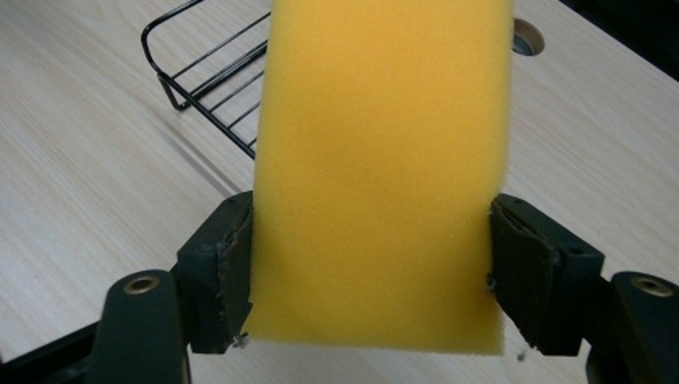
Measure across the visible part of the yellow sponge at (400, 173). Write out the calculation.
Real size ~ 6.7 cm
Opposite edges: (256, 168), (502, 177)
Size in the image = sqrt((502 - 256)**2 + (177 - 168)**2) = 246 px
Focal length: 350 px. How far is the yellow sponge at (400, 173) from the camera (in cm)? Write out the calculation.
Depth = focal length * real size / size in the image = 350 * 6.7 / 246 = 9.5 cm
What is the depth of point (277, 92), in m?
0.094
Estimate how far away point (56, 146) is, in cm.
22.9
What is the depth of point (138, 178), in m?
0.229
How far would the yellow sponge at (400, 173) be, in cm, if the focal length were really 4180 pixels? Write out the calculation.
Depth = focal length * real size / size in the image = 4180 * 6.7 / 246 = 113.8 cm
